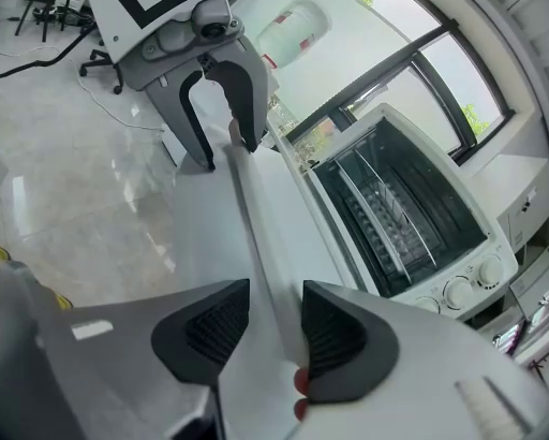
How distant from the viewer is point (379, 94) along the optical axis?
95.3 cm

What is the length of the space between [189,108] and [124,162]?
0.94m

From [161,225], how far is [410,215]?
989 millimetres

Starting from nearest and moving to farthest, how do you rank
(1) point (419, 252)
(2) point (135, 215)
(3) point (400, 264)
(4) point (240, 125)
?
(4) point (240, 125) → (3) point (400, 264) → (1) point (419, 252) → (2) point (135, 215)

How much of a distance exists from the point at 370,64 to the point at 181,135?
1504mm

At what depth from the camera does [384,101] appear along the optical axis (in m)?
0.95

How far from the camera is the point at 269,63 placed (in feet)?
2.08

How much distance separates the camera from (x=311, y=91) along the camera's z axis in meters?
1.03

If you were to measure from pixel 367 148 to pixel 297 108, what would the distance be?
3.465 feet

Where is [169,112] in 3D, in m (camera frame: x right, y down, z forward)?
(-0.086, -0.086, 0.101)

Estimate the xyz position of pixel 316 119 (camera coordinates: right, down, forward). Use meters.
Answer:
(0.311, -0.722, 1.029)

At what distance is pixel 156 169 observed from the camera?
31.95 inches

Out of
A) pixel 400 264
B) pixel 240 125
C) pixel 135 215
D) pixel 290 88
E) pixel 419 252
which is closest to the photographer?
pixel 240 125

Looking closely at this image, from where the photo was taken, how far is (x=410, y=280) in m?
0.23

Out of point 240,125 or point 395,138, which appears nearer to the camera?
point 240,125

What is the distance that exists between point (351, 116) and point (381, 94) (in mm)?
394

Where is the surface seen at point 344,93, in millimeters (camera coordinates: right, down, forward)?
(501, -874, 895)

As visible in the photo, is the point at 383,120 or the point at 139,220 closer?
the point at 383,120

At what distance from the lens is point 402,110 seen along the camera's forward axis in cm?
91.9

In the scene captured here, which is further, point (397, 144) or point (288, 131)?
point (288, 131)

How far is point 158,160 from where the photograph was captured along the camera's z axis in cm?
84.7

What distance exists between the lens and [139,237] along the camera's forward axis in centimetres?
59.4

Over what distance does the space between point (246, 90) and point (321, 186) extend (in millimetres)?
257
